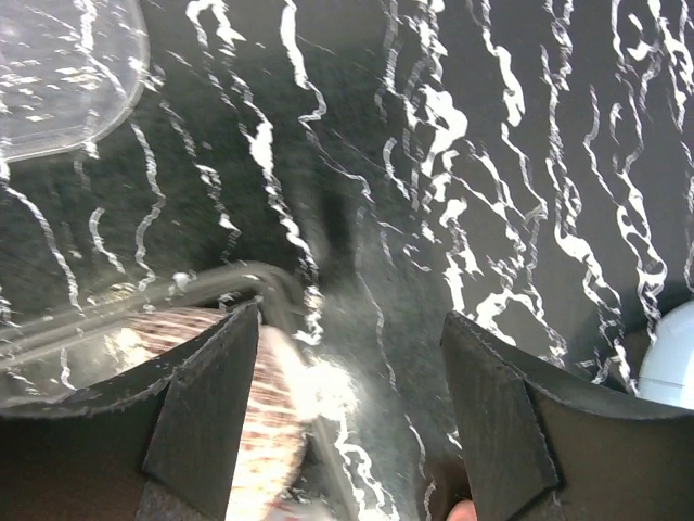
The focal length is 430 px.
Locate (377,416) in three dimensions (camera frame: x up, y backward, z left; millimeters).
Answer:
(-109, -307, -19)

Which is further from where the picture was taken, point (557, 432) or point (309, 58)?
point (309, 58)

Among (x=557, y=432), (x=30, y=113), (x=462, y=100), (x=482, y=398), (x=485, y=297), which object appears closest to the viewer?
(x=557, y=432)

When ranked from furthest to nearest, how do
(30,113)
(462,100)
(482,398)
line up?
1. (462,100)
2. (30,113)
3. (482,398)

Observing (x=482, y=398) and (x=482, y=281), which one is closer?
(x=482, y=398)

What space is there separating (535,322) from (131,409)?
310 millimetres

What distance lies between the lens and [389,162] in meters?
0.286

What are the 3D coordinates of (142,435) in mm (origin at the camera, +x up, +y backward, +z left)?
(-28, -69, 34)

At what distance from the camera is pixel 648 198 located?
12.94 inches

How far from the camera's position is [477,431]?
10.7cm

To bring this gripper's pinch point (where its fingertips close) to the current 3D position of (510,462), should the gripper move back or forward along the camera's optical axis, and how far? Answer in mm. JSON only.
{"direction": "back", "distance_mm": 64}

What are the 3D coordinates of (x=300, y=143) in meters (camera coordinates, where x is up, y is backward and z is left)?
(0.078, -0.274, 0.033)

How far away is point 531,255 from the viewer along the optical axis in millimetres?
315

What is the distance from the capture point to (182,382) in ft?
0.284

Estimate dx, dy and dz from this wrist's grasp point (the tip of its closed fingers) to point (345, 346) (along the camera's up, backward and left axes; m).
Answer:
(-0.037, -0.147, 0.002)

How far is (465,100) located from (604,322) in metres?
0.205

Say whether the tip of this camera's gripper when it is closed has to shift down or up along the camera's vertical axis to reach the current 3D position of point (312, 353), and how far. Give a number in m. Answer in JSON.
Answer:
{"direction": "down", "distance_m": 0.041}

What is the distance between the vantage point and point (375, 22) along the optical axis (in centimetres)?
27.4

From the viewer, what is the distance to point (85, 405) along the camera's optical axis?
0.070 m

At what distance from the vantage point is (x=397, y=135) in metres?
0.285

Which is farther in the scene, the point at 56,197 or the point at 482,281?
the point at 482,281

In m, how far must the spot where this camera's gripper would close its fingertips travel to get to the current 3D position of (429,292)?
0.164

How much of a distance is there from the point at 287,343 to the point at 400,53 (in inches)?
8.13

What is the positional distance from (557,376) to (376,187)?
21.4cm

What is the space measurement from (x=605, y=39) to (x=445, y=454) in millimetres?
329

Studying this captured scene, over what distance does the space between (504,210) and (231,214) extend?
0.191 meters

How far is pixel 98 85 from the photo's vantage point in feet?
0.813
